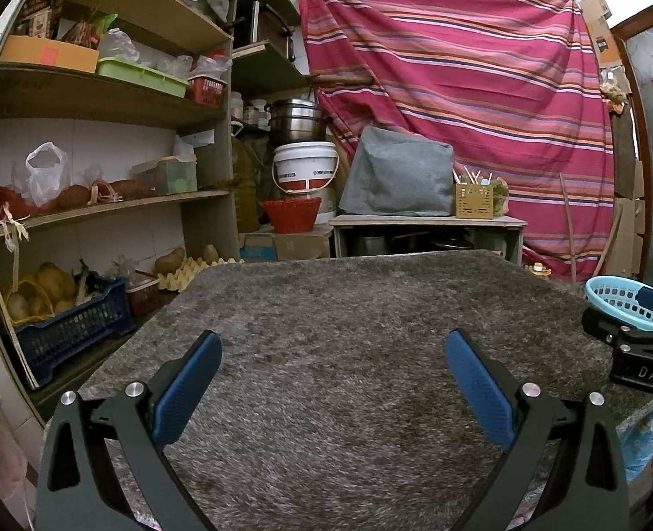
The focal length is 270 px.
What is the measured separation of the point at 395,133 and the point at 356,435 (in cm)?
110.9

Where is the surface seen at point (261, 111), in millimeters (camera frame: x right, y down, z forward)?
(-349, -810, 1263)

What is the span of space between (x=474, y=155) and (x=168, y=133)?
1393 millimetres

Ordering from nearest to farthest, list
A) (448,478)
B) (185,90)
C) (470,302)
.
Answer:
1. (448,478)
2. (470,302)
3. (185,90)

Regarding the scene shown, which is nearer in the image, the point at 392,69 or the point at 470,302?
the point at 470,302

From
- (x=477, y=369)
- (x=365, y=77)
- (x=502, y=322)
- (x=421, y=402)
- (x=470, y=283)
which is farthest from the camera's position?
(x=365, y=77)

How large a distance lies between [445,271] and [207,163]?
0.887 metres

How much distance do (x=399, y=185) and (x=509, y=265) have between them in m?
0.620

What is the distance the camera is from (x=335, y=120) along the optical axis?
1296 mm

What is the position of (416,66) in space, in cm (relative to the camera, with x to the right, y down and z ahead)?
(45.6, -100.5, 107.1)

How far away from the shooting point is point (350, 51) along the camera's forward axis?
111.2 centimetres

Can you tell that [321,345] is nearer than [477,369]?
No

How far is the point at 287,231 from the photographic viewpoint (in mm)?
1020

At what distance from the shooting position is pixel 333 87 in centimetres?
125.2

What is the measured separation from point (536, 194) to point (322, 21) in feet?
5.011

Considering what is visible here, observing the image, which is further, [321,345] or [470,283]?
[470,283]

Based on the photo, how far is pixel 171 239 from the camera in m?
0.958

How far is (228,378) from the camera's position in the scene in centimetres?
25.9

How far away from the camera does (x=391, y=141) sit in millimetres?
1020

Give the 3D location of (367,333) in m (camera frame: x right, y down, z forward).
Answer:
(0.052, 0.087, 0.341)

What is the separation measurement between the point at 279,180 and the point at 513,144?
1.215 metres

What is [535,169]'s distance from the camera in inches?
42.78

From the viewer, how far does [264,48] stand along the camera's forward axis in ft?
2.541
